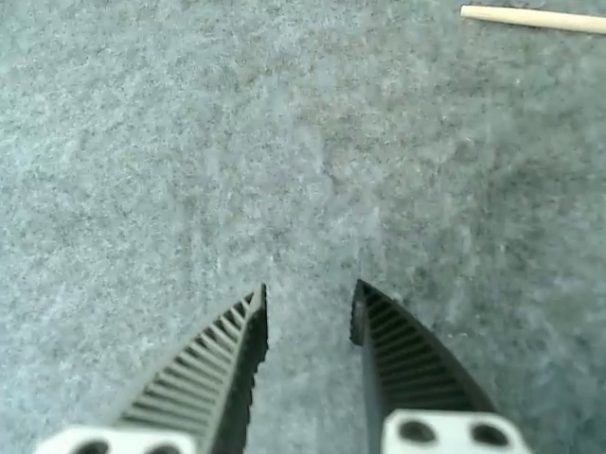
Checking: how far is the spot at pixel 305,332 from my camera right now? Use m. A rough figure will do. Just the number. 0.16
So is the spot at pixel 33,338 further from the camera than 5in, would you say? yes
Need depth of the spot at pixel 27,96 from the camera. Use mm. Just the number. 244
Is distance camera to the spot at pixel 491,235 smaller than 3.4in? no
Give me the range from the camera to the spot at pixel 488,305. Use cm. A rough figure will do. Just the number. 15
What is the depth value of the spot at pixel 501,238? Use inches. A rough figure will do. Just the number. 6
